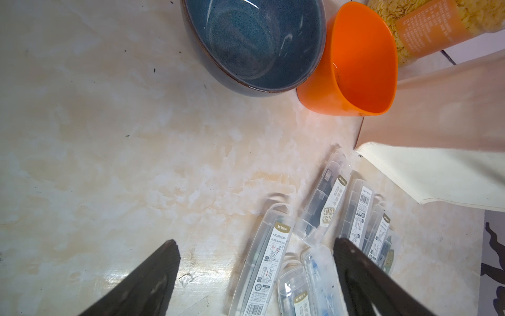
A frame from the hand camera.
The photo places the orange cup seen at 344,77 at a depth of 0.270 m.
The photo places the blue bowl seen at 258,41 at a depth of 0.211 m.
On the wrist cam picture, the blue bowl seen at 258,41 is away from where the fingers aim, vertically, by 0.103 m up.
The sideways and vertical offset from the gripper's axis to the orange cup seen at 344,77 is 0.138 m right and 0.061 m up.
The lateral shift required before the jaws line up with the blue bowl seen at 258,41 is 0.005 m right.
